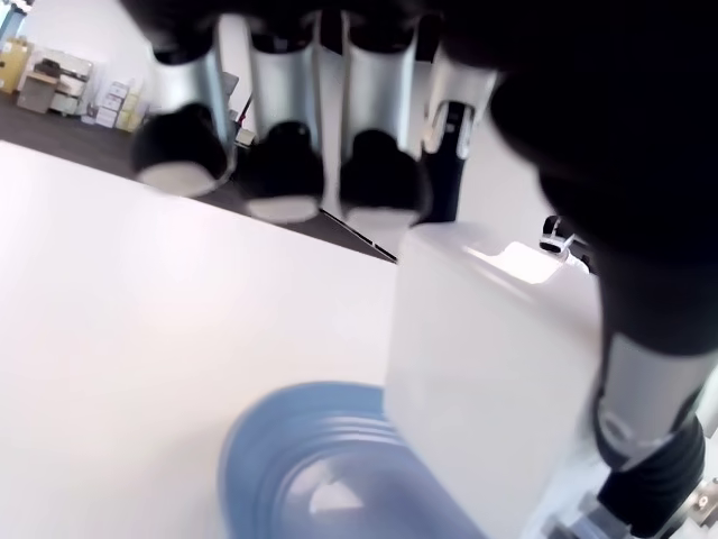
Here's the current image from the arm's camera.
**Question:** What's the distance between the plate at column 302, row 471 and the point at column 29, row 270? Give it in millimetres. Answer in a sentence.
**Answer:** Measured in 3D, the distance from the plate at column 302, row 471 to the point at column 29, row 270 is 171 mm.

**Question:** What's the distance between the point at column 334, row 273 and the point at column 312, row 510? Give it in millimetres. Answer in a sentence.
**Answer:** Measured in 3D, the distance from the point at column 334, row 273 to the point at column 312, row 510 is 377 mm.

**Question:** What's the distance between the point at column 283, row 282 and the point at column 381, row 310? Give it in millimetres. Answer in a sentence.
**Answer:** Measured in 3D, the distance from the point at column 283, row 282 to the point at column 381, row 310 is 103 mm.

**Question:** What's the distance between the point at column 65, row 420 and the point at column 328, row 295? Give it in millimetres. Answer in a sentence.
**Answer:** Measured in 3D, the distance from the point at column 65, row 420 to the point at column 328, row 295 is 299 mm.

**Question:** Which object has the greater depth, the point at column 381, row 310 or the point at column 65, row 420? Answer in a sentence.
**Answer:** From the camera's viewpoint, the farther of the point at column 381, row 310 and the point at column 65, row 420 is the point at column 381, row 310.

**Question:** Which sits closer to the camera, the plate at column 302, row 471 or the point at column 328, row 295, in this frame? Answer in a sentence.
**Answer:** Weighing the plate at column 302, row 471 against the point at column 328, row 295 for camera distance, the nearer is the plate at column 302, row 471.

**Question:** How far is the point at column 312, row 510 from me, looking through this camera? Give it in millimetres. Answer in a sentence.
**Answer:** The estimated depth of the point at column 312, row 510 from the camera is 139 mm.

